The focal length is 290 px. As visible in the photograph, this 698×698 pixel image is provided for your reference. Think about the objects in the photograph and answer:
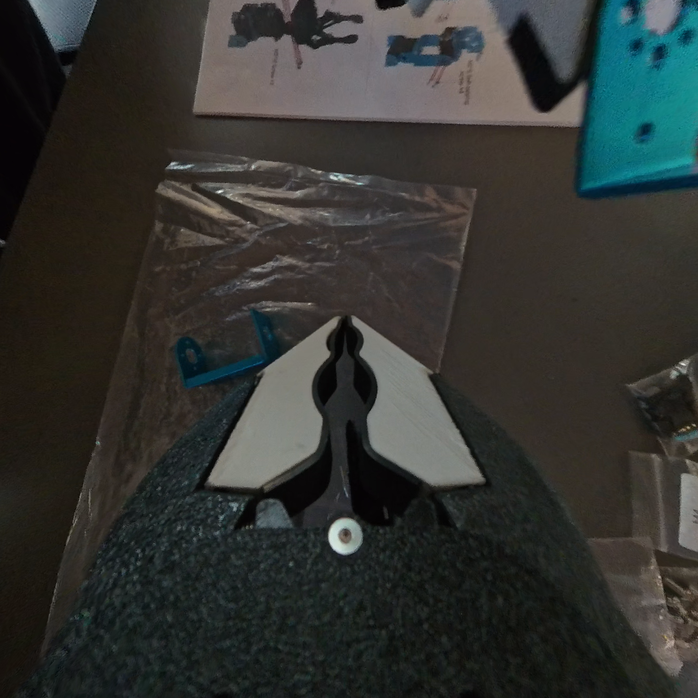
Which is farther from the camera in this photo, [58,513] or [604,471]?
[58,513]

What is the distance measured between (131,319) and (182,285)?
0.036m

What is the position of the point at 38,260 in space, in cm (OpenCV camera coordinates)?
(-18.9, -5.4, 17.8)

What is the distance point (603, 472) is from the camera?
140mm

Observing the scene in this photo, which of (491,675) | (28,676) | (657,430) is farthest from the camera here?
(28,676)

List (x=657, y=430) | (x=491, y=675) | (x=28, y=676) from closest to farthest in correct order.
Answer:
(x=491, y=675) < (x=657, y=430) < (x=28, y=676)

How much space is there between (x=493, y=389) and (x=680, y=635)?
130mm

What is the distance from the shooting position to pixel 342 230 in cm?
16.2

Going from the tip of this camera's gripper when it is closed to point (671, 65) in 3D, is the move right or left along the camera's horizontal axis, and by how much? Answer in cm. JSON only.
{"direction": "right", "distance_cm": 6.0}

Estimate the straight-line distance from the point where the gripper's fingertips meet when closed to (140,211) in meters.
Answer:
0.142

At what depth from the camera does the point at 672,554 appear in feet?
0.436

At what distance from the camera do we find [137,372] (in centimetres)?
16.7

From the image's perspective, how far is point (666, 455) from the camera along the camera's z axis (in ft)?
0.452

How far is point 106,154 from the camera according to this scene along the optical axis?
179mm

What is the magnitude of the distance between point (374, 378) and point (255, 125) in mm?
173

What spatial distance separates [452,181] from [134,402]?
21.4 cm

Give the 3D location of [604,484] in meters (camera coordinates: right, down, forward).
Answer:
(0.122, 0.064, 0.140)

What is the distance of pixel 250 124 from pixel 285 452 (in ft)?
0.630

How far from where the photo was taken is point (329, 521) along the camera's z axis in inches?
5.98

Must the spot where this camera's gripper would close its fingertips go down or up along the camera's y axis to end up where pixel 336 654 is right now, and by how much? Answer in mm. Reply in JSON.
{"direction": "down", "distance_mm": 56}

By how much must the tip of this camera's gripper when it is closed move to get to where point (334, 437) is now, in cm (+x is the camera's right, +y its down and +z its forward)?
(-0.7, 6.2, 0.1)

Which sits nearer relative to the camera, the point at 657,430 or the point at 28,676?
the point at 657,430

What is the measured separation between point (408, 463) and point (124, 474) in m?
0.173

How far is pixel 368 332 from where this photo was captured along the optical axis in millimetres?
119

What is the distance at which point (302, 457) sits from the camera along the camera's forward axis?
0.069 metres

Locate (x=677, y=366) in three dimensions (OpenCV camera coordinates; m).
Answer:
(0.155, 0.009, 0.139)

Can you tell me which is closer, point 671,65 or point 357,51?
point 671,65
